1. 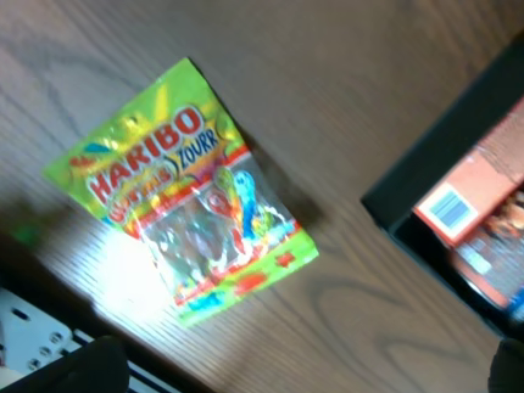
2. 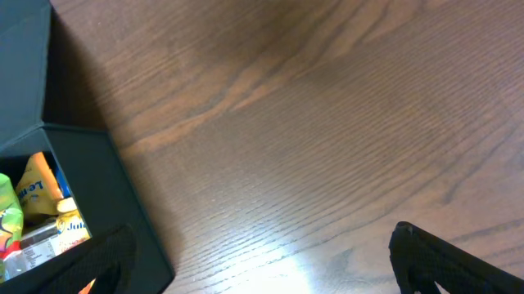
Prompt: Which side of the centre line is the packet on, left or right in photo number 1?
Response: left

